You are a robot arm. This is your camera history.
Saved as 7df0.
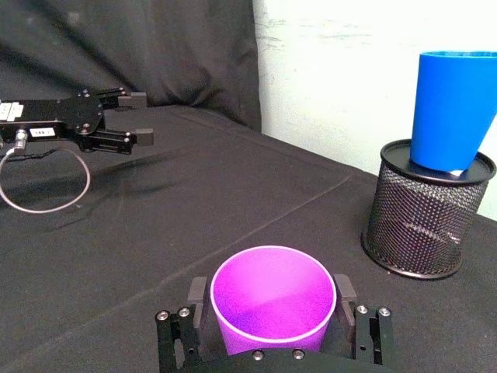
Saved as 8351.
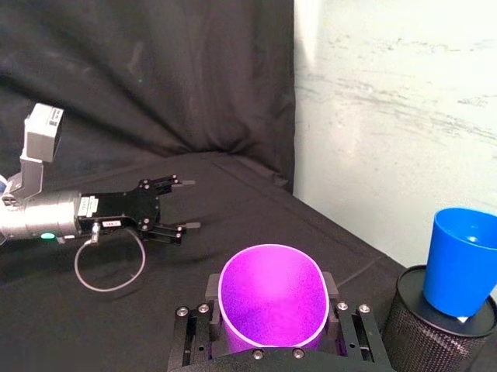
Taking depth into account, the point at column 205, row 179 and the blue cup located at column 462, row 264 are 57.0cm apart.
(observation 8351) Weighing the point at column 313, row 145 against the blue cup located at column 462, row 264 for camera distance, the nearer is the blue cup located at column 462, row 264.
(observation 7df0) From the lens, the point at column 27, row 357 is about 21.1cm away.
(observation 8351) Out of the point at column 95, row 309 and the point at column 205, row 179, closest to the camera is the point at column 95, row 309.
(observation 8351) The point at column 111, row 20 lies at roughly 64.2cm from the camera.
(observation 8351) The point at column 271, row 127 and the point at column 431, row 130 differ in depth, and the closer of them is the point at column 431, row 130.
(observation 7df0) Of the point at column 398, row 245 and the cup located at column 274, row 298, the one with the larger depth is the point at column 398, row 245.
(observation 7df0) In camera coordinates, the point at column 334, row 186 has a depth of 41.5cm.
